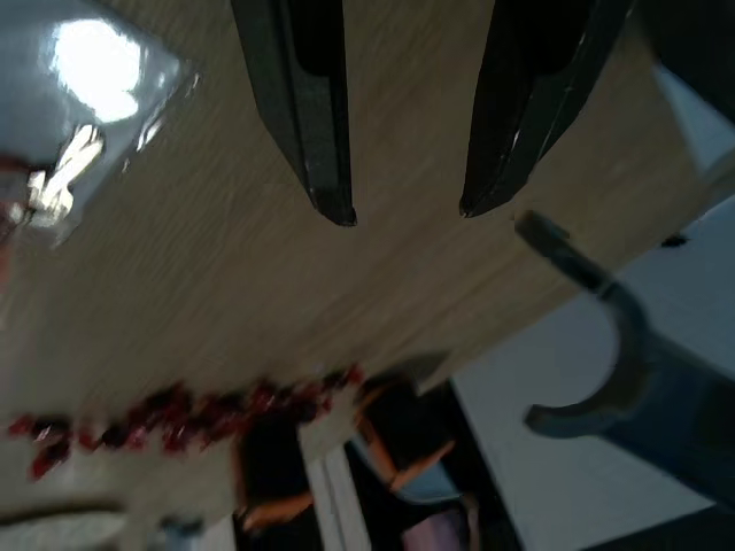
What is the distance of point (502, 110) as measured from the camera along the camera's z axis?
0.262ft

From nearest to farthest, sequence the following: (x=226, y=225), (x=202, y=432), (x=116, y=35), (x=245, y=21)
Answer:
1. (x=245, y=21)
2. (x=116, y=35)
3. (x=226, y=225)
4. (x=202, y=432)

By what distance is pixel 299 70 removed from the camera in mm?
65

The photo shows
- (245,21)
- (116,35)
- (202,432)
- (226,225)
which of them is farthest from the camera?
(202,432)

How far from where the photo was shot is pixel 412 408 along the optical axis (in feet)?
1.471

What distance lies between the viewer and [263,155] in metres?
0.195

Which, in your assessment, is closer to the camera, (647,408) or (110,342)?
(647,408)

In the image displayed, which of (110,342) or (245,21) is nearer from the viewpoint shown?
(245,21)

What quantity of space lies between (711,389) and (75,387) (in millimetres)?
338

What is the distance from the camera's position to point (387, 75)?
0.183 m

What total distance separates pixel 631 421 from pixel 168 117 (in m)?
0.206

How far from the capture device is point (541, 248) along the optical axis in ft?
0.606

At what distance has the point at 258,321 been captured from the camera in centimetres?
30.2

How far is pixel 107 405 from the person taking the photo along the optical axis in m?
0.322

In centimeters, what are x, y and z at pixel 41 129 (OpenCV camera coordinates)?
(-11.1, -5.2, 15.4)

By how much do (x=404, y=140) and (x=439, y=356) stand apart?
0.293 metres

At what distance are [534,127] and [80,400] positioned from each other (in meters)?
0.335

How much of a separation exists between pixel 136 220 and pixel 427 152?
0.454 ft

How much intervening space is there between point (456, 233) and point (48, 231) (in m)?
0.217

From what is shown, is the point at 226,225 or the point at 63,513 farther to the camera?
the point at 63,513

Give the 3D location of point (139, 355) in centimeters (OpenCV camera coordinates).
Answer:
(-14.4, 4.5, 28.5)

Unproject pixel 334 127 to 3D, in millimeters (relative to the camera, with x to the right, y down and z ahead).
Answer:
(-6, -25, 74)

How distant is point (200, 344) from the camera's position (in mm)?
299
